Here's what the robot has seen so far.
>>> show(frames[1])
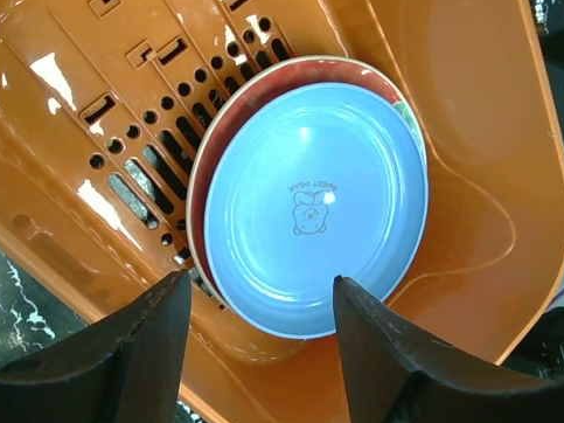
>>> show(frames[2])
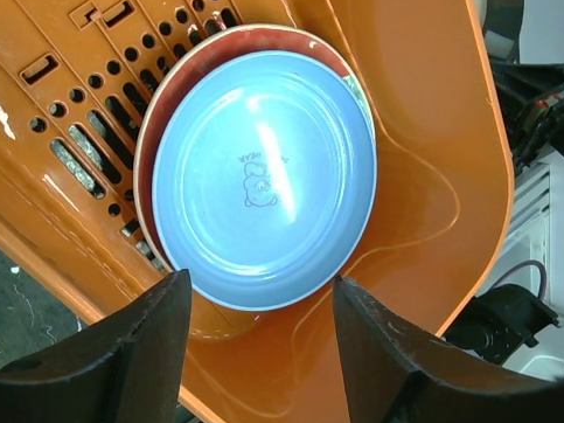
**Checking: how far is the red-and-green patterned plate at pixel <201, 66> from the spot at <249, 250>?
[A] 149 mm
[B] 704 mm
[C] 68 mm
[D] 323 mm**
A

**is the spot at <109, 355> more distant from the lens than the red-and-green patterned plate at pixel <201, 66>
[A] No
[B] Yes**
A

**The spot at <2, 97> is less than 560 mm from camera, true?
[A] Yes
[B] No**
A

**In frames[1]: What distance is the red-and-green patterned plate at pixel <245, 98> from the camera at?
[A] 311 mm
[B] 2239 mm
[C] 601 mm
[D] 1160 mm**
A

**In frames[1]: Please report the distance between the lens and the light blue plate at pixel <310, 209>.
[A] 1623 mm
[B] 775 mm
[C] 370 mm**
C

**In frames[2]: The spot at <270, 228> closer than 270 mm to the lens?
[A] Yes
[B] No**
B

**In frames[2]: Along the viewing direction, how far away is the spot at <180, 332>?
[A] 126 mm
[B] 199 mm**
A

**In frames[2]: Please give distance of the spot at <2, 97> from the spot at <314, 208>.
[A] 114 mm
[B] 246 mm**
B

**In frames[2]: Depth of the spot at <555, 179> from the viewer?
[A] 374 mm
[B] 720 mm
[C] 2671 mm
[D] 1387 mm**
B

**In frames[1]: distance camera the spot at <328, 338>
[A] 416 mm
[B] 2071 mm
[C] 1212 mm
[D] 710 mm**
A

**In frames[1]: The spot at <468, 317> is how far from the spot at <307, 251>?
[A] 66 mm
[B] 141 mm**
B

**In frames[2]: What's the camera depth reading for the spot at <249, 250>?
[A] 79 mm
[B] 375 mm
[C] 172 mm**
B

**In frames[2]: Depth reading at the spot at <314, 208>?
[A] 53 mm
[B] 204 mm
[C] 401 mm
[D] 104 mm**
C

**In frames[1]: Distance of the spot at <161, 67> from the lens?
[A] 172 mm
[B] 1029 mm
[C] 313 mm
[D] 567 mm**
C

